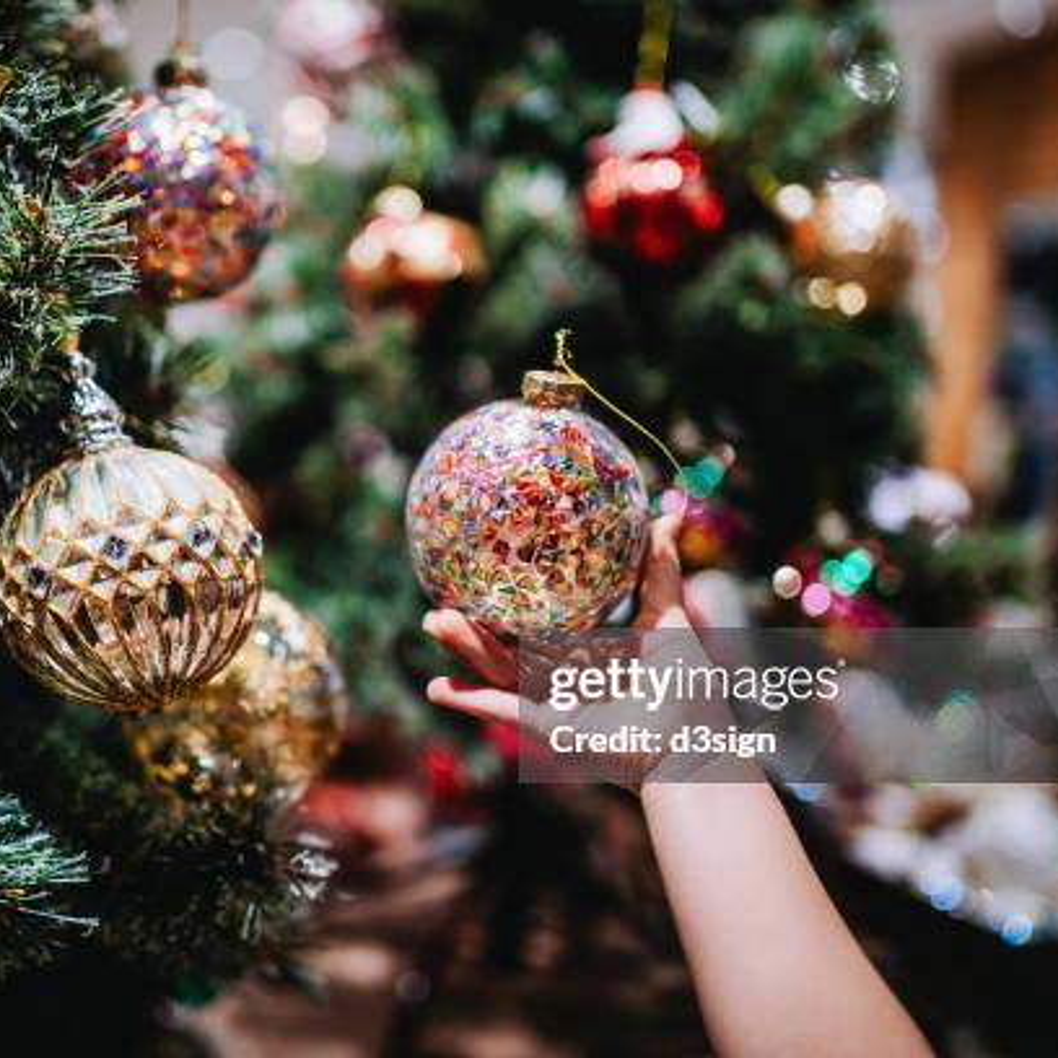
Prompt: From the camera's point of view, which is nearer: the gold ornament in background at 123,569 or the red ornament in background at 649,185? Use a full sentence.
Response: Between the gold ornament in background at 123,569 and the red ornament in background at 649,185, the one closer to the camera is the gold ornament in background.

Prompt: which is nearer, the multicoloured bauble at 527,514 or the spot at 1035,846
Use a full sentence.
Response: Looking at the multicoloured bauble at 527,514 and the spot at 1035,846, the camera sits closer to the multicoloured bauble at 527,514.

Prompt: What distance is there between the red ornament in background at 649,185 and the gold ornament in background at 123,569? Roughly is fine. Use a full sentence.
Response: The gold ornament in background at 123,569 lies at a distance from the red ornament in background at 649,185 of about 435 mm.

